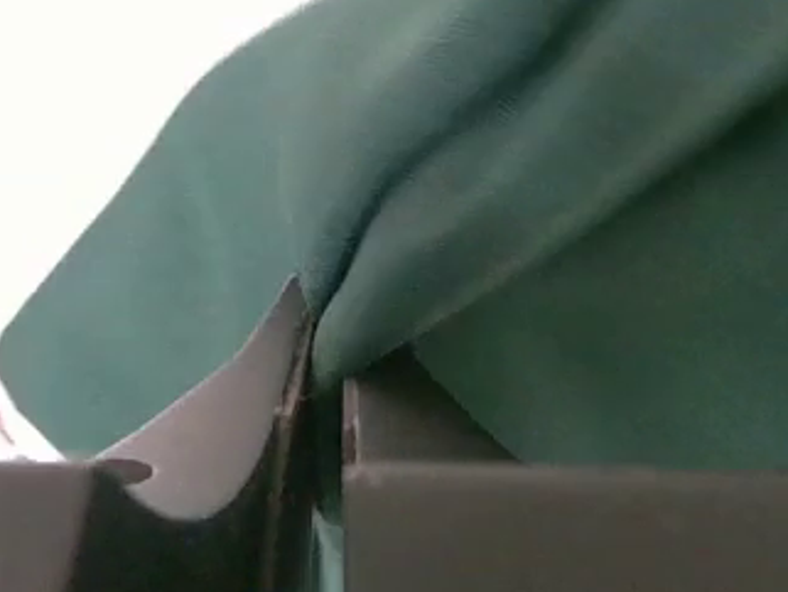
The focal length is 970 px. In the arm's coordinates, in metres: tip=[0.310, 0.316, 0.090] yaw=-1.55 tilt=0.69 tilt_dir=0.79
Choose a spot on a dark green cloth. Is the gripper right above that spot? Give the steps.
Dark green cloth: pixel (737, 148)
Spot straight below the gripper: (518, 150)
Offset right in the picture ≈ 0.049 m
Offset up in the picture ≈ 0.022 m
Picture right, in the arm's axes = (cos(yaw), sin(yaw)) = (cos(-1.55), sin(-1.55)) = (0.021, -1.000)
Picture up, in the arm's axes = (-sin(yaw), cos(yaw)) = (1.000, 0.021)
Move = offset right × picture right + offset up × picture up = 0.049 × (0.021, -1.000) + 0.022 × (1.000, 0.021) = (0.023, -0.049) m
Goal = tip + move = (0.310, 0.316) + (0.023, -0.049) = (0.333, 0.267) m
Length of the move = √(0.023² + (-0.049)²) = 0.054 m
Lined up (within 0.02 m)? 0.054 ≥ 0.02, so no
